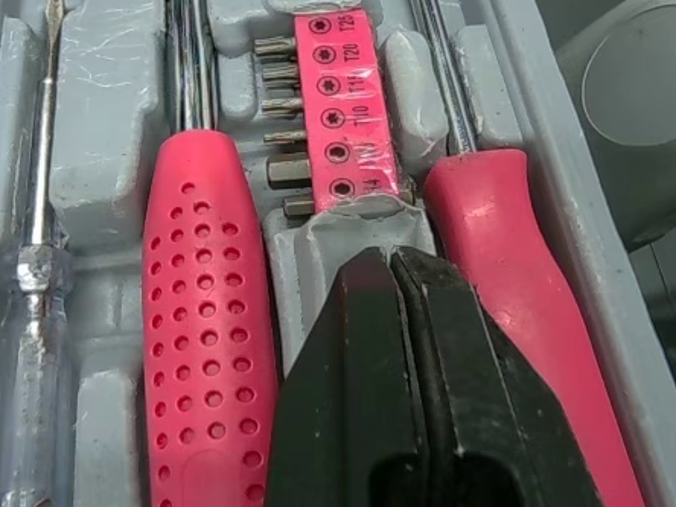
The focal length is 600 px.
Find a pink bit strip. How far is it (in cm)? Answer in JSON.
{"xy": [332, 101], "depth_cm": 11.6}
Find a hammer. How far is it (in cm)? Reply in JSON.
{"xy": [207, 344], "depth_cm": 9.6}
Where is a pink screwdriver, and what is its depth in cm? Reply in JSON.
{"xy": [519, 253], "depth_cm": 10.0}
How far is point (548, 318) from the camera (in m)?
0.094
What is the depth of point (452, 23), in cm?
13.2
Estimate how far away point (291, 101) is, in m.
0.119
